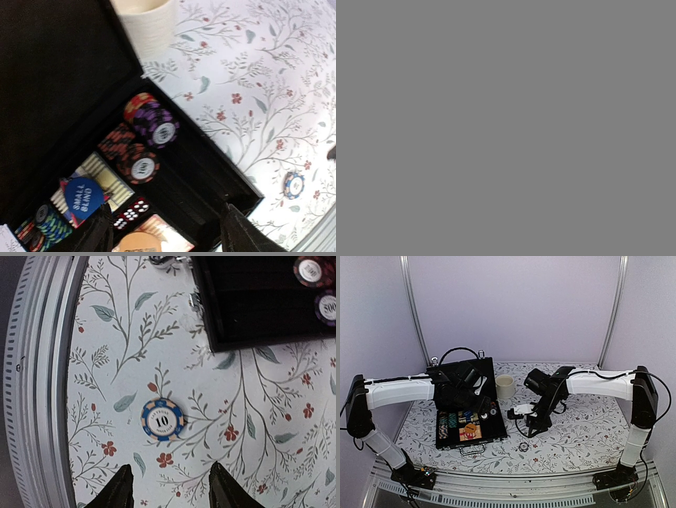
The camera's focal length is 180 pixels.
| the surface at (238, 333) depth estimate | 146 mm |
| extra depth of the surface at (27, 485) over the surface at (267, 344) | 71 mm |
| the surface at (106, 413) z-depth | 181 mm |
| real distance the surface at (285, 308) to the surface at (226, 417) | 128 mm |
